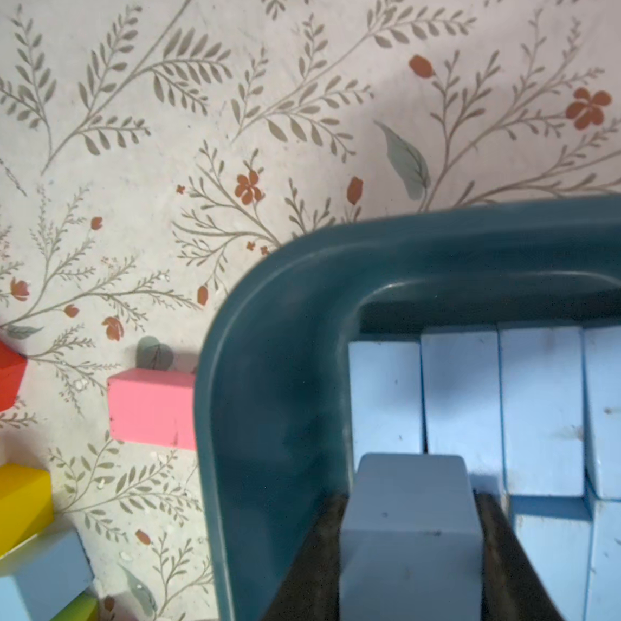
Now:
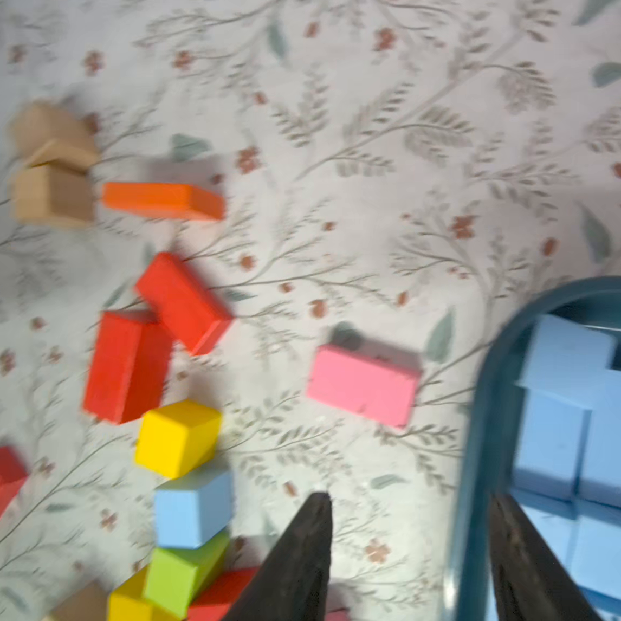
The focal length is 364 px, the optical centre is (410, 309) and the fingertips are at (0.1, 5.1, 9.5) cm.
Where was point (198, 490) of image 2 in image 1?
[14, 573]
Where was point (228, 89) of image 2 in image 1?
out of view
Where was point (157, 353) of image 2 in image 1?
out of view
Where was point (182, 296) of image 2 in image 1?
out of view
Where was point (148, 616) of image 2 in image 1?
out of view
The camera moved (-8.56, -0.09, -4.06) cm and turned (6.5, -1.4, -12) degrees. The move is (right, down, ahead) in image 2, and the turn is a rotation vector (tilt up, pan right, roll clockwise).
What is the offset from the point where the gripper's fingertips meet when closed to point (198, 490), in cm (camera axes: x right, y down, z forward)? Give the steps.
Same point in image 1: (14, 573)
Lens distortion: small
Without the rotation = (14, 573) rotated by (-6.5, 1.4, 12) degrees = (-50, 537)
Disparity in x = -50 − 198 = -248 px
Pixels from centre = -50 − 410 = -460 px
Depth = (focal length × move right − pixels from centre × move ahead) / disparity = (364 × (-8.56) − (-460) × (-4.06)) / (-248) = (-3115.84 − 1867.6) / (-248) = -4983.44 / (-248) = 20.1 cm
Right of the camera ≈ -11.8 cm
Down from the camera ≈ 9.4 cm
From the fingertips = (right, down, depth) − fingertips = (-11.8, 9.4, 20.1) − (0.1, 5.1, 9.5) = (-11.9, 4.3, 10.6) cm
Between the fingers? no
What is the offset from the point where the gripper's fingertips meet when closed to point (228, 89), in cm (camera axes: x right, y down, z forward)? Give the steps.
Same point in image 1: out of view, so can't triangulate
Estimated depth ≈ 23.5 cm
Right of the camera ≈ -11.8 cm
Down from the camera ≈ -13.2 cm
From the fingertips = (right, down, depth) − fingertips = (-11.8, -13.2, 23.5) − (0.1, 5.1, 9.5) = (-11.9, -18.3, 14.0) cm
Between the fingers? no
